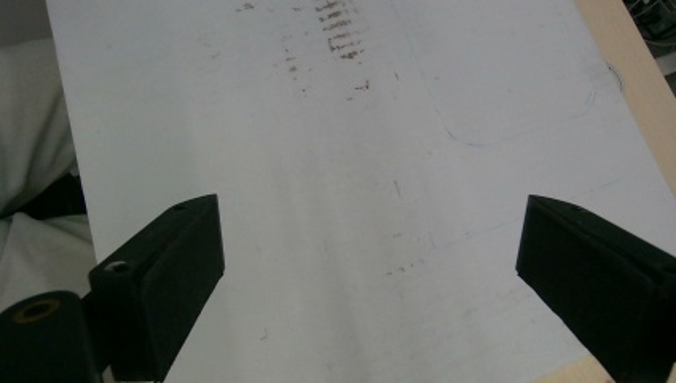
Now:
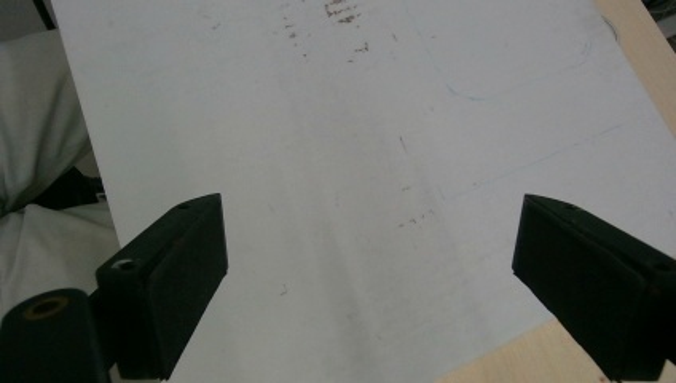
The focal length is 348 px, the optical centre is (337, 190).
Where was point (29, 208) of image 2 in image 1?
[16, 216]
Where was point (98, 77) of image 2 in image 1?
[91, 101]
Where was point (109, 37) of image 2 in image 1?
[106, 60]
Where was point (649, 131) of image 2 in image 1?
[649, 188]
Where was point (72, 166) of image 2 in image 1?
[67, 172]
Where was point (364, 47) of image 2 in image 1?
[365, 85]
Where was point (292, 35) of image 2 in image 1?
[292, 69]
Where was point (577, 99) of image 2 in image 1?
[578, 151]
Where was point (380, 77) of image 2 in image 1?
[379, 117]
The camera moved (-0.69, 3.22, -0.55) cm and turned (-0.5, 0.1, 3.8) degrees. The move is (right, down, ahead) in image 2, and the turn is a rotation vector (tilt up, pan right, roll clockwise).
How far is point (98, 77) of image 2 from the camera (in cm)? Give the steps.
In image 1: (91, 101)
Lens distortion: small
Without the rotation = (91, 101) rotated by (0.5, -0.1, -3.8) degrees = (84, 114)
Parallax in y = 114 - 77 = 37 px
Pixels from centre = 114 - 190 = -76 px
Depth = (focal length * move down - pixels from centre * move ahead) / parallax = (348 * 3.22 - (-76) * (-0.55)) / 37 = (1120.56 - 41.8) / 37 = 1078.76 / 37 = 29.2 cm
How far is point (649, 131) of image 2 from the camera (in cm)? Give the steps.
In image 1: (649, 188)
Lens distortion: small
Without the rotation = (649, 188) rotated by (0.5, -0.1, -3.8) degrees = (647, 164)
Parallax in y = 164 - 131 = 33 px
Pixels from centre = 164 - 190 = -26 px
Depth = (focal length * move down - pixels from centre * move ahead) / parallax = (348 * 3.22 - (-26) * (-0.55)) / 33 = (1120.56 - 14.3) / 33 = 1106.26 / 33 = 33.5 cm
